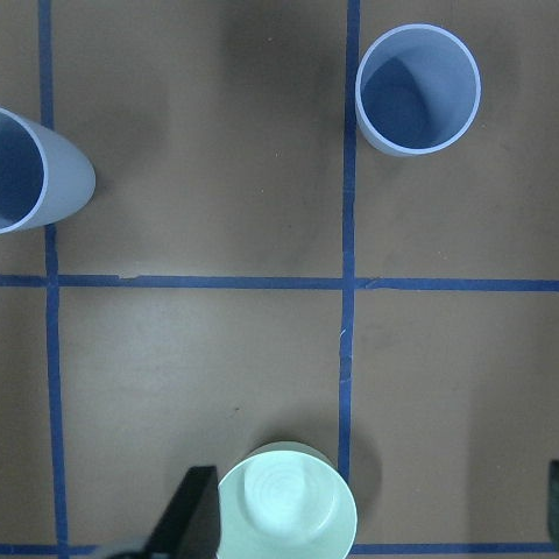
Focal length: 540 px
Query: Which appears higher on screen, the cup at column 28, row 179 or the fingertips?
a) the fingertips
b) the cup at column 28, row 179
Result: b) the cup at column 28, row 179
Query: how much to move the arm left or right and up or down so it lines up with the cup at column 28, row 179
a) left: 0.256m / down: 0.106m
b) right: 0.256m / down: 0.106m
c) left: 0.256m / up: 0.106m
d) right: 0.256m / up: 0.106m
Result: c) left: 0.256m / up: 0.106m
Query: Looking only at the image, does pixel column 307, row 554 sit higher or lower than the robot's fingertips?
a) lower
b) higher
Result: a) lower
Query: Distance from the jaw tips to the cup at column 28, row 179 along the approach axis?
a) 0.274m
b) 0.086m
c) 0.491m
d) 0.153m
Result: a) 0.274m
